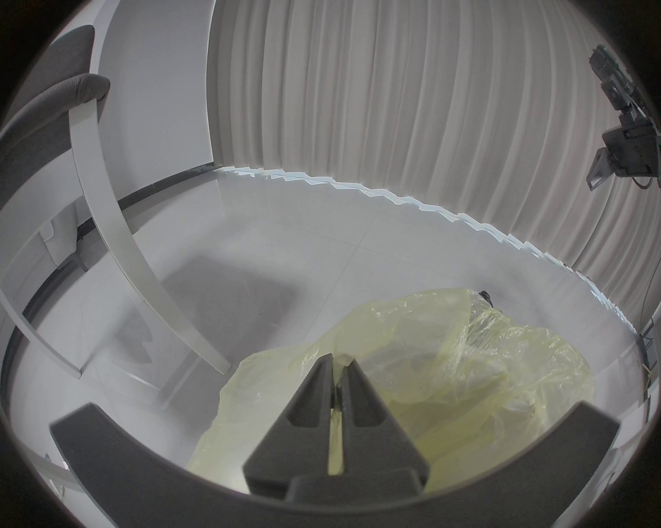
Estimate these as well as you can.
Along the camera's viewing axis, the surface at column 380, row 280 is 0.515 meters out.
Along the camera's viewing axis, the surface at column 431, row 146 is 0.832 meters out.
The camera's distance to the surface at column 452, row 242 comes out to 0.744 meters.
Relative to the camera, the surface at column 288, row 115 sits at a depth of 1.031 meters.
The surface at column 385, row 294 lies at roughly 0.478 meters from the camera.
The camera's distance to the surface at column 208, row 380 comes out to 0.263 meters.
The camera's distance to the surface at column 244, row 161 comes out to 1.398 meters.
